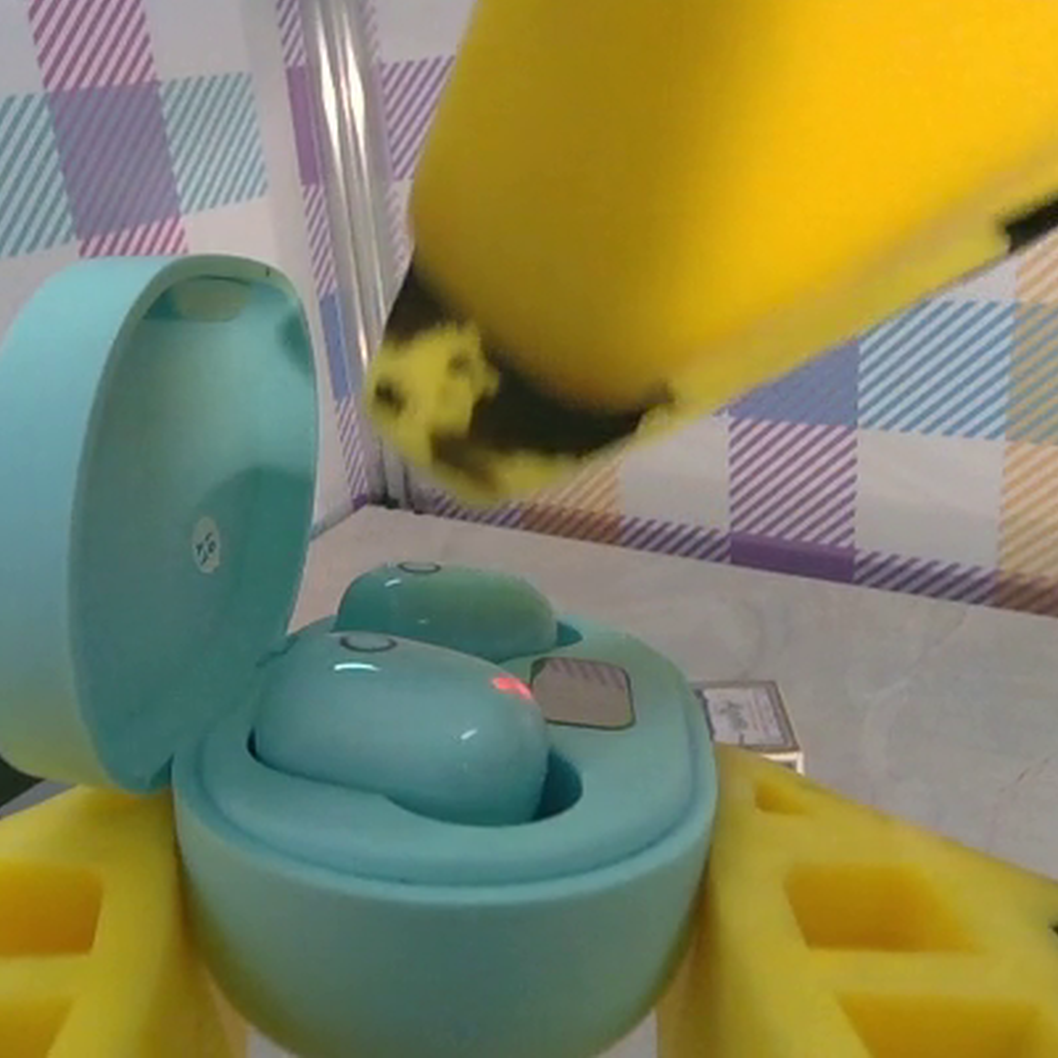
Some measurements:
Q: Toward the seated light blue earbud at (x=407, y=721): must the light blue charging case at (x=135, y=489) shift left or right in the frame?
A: right
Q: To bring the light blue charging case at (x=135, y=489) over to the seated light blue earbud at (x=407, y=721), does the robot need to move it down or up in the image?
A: down
